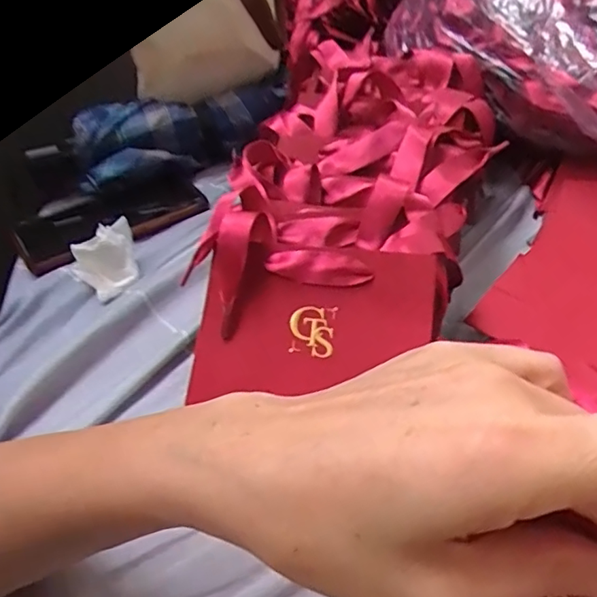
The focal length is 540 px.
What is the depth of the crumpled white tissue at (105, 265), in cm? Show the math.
Endpoints: (72, 272), (131, 229)
Actual size ≈ 5.8 cm
Apparent size = sqrt((131 - 72)^2 + (272 - 229)^2) = 73 px
Depth = focal length * actual size / apparent size = 540 * 5.8 / 73 = 42.9 cm
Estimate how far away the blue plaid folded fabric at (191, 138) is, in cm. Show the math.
Endpoints: (74, 148), (284, 102)
Actual size ≈ 22.1 cm
Apparent size = sqrt((284 - 74)^2 + (148 - 102)^2) = 215 px
Depth = focal length * actual size / apparent size = 540 * 22.1 / 215 = 55.5 cm
